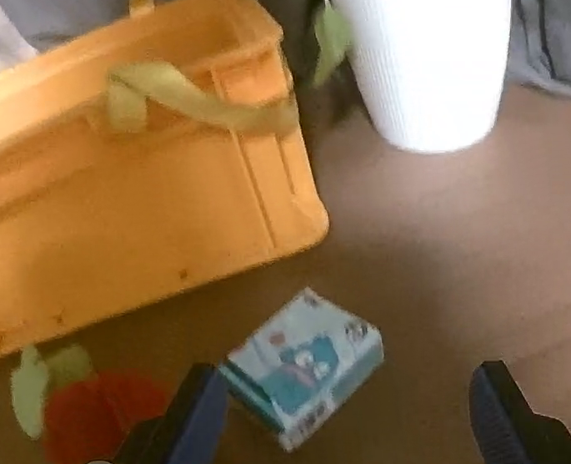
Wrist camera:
<question>For this image, determine the depth of pixel x=195, y=168.
[a] 46 centimeters
[b] 28 centimeters
[c] 74 centimeters</question>
<answer>b</answer>
<question>Estimate the distance between the camera and pixel x=152, y=271.
[a] 146 centimeters
[b] 33 centimeters
[c] 69 centimeters</question>
<answer>b</answer>
<question>For this image, is pixel x=408, y=336 less than 60 centimeters away from the camera?
[a] No
[b] Yes</question>
<answer>b</answer>
